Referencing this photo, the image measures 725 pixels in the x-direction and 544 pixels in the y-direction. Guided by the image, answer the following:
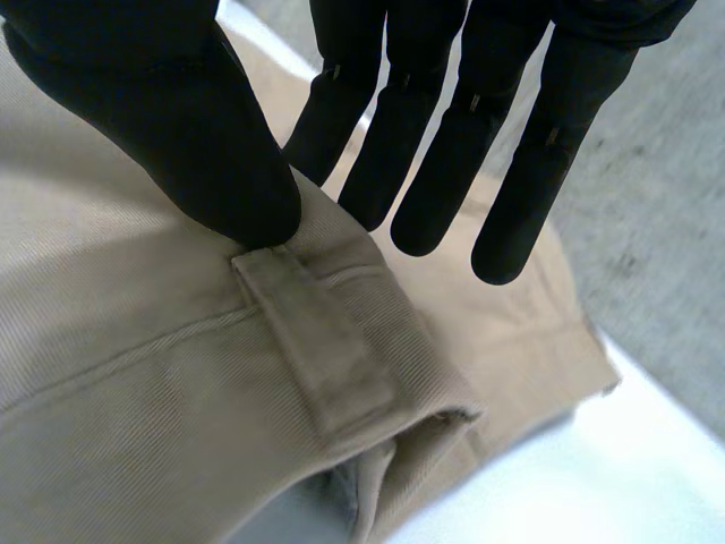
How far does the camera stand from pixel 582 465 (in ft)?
0.83

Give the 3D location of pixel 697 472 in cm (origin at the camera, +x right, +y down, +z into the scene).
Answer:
(25.6, 15.4, 33.4)

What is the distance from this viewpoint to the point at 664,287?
46.1 centimetres

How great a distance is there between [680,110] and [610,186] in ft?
0.30

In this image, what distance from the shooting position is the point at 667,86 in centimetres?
42.8

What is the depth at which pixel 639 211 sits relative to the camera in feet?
1.53

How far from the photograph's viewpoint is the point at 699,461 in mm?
350

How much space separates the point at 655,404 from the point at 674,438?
37mm

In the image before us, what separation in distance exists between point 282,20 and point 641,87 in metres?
0.56

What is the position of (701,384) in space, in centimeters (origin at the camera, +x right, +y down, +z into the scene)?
(34.8, 11.8, 44.8)

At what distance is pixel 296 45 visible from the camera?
0.73 metres

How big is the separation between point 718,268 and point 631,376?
145 millimetres

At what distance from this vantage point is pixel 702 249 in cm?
44.0

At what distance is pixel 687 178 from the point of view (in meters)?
0.44

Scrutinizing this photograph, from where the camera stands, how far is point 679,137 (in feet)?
1.43

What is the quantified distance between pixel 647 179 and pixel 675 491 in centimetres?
30.4

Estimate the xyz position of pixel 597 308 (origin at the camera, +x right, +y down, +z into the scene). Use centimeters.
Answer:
(26.9, 4.6, 49.9)
